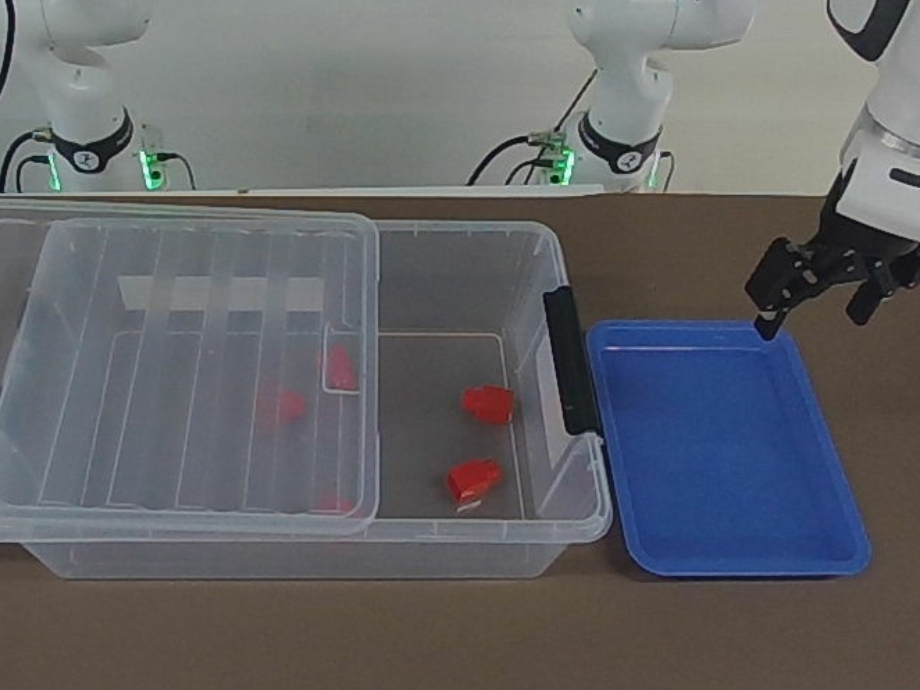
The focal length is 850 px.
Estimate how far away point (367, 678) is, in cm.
85.3
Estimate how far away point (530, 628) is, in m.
0.885
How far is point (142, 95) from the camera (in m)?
1.837
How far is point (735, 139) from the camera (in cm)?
200.0
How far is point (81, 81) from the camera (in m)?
1.198
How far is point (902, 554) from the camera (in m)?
0.941
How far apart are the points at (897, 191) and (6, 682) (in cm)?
87.4
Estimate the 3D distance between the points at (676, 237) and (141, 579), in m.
0.847
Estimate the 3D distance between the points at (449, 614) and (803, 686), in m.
0.357
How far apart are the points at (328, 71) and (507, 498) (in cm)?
116.3
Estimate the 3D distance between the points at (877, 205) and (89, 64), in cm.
101.7
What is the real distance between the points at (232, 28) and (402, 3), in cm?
34.2
